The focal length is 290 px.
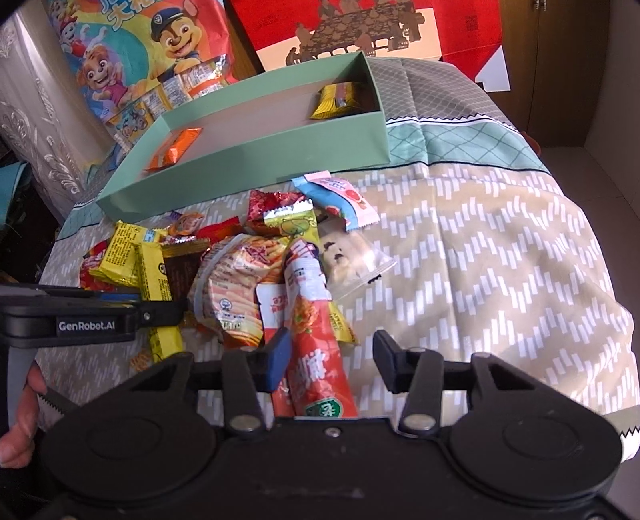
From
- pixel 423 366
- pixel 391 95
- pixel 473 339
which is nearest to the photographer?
pixel 423 366

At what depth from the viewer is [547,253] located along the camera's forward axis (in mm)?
190

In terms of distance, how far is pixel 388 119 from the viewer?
1.083 feet

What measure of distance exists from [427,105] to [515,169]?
0.157m

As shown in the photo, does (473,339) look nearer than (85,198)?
Yes

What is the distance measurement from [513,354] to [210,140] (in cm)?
47.5

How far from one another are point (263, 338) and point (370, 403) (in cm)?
8.0

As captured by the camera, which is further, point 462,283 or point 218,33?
point 218,33

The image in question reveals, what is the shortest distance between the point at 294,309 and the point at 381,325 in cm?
5.8

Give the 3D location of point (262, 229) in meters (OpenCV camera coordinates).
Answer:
(-0.053, -0.027, 0.228)

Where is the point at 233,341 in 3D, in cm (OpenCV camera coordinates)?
(-6.2, 4.9, 17.8)

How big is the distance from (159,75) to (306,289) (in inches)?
20.60

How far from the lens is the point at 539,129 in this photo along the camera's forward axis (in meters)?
0.855

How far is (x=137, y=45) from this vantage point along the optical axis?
36.6 cm

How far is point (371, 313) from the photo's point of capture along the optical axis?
20.0 cm

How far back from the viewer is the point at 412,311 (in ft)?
0.635

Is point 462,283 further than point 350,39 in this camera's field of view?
No

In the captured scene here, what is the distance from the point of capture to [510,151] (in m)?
0.262

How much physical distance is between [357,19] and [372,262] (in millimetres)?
500

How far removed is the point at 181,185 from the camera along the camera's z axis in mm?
300

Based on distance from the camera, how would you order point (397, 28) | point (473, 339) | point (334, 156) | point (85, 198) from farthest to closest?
point (85, 198) → point (397, 28) → point (334, 156) → point (473, 339)

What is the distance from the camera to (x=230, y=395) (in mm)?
65

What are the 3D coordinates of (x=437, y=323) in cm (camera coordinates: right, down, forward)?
(6.9, 3.9, 18.4)
